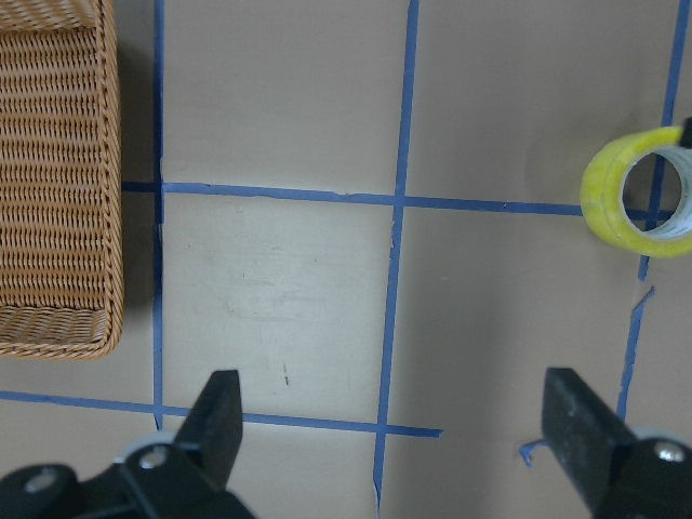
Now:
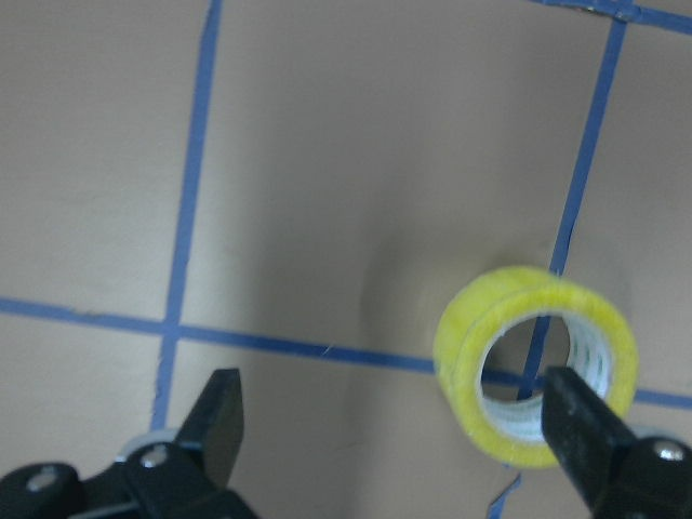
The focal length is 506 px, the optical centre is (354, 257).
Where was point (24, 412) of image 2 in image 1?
[307, 266]
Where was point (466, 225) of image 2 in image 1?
[595, 106]
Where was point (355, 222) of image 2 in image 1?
[517, 113]
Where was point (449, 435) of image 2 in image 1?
[596, 261]
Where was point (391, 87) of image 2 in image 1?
[535, 17]
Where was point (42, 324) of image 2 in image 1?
[317, 205]
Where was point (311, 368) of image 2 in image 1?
[494, 219]
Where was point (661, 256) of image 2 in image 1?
out of view
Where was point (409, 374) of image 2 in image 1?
[563, 218]
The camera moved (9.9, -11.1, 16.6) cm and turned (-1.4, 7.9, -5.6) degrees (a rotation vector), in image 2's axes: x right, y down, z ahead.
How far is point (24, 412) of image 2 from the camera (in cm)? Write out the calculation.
In image 1: (307, 266)
Lens distortion: small
Corrected for the turn = (307, 266) rotated by (1.4, -7.9, 5.6) degrees = (235, 246)
Disparity in x = 235 - 24 = 211 px
Pixels from centre = 235 - 354 = -119 px
Depth = (focal length * move right - pixels from centre * move ahead) / disparity = (506 * 9.9 - (-119) * 16.6) / 211 = (5009.4 - (-1975.4)) / 211 = 6984.8 / 211 = 33.1 cm
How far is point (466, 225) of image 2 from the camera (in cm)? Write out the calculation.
In image 1: (595, 106)
Lens distortion: small
Corrected for the turn = (595, 106) rotated by (1.4, -7.9, 5.6) degrees = (529, 121)
Disparity in y = 121 - 225 = -104 px
Pixels from centre = 121 - 257 = -136 px
Depth = (focal length * move down - pixels from centre * move ahead) / disparity = (506 * (-11.1) - (-136) * 16.6) / (-104) = (-5616.6 - (-2257.6)) / (-104) = -3359 / (-104) = 32.3 cm
